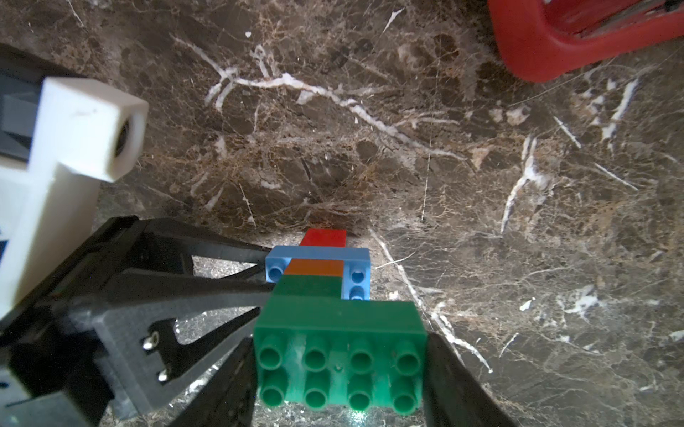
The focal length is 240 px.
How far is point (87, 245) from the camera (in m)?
0.125
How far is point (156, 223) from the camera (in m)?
0.149
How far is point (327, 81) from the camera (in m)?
0.176
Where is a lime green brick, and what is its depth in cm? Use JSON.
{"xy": [340, 352], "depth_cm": 8.6}
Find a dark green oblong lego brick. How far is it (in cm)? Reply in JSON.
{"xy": [295, 285], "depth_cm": 11.7}
